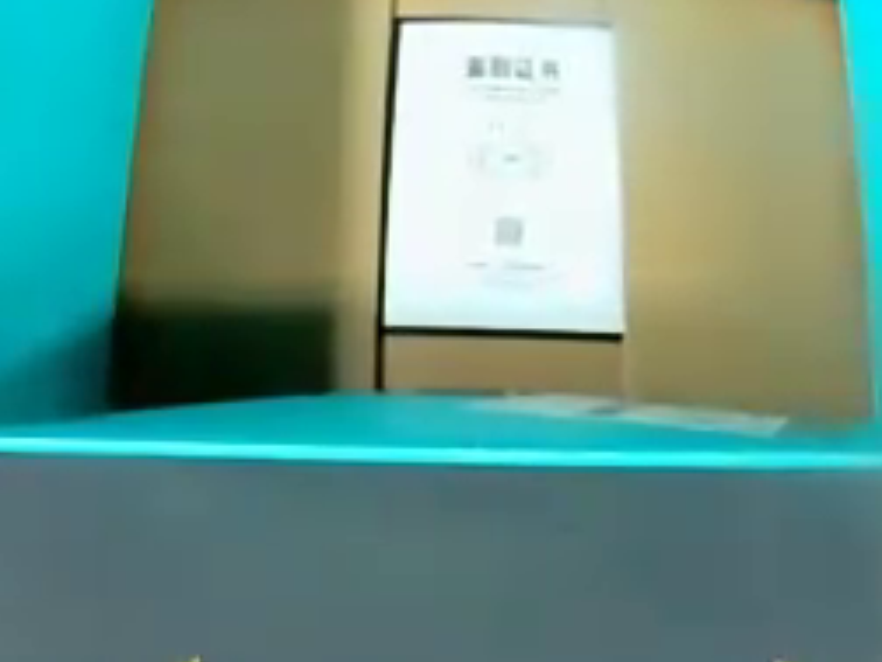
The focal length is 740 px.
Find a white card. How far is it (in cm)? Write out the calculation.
Position in the image: (502, 131)
Opposite edges: (390, 173), (618, 181)
Span in pixels = √((618 - 390)² + (181 - 173)²) = 228 px
True span ≈ 11.1 cm
Depth = focal length · true span / span in pixels = 740 · 11.1 / 228 = 36.0 cm
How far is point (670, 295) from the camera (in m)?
0.35
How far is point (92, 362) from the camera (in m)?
0.32
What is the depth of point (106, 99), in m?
0.30
